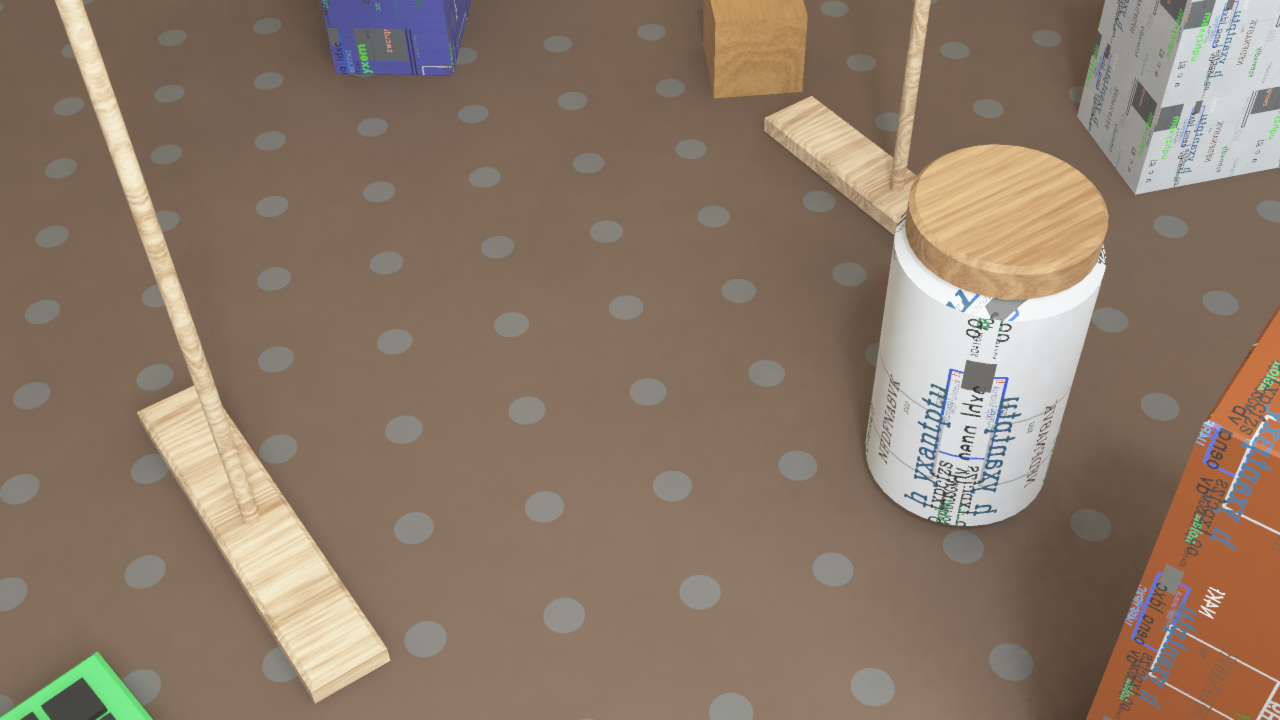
the cube seen at <754, 46> distance from lens - 74 centimetres
the jar seen at <983, 331> distance from lens - 48 centimetres
the spot at <720, 542> distance from lens - 56 centimetres
the spot at <751, 5> distance from lens - 73 centimetres
the spot at <215, 397> distance from lens - 51 centimetres
the spot at <251, 703> distance from lens - 52 centimetres
the spot at <1187, 508> depth value - 36 centimetres
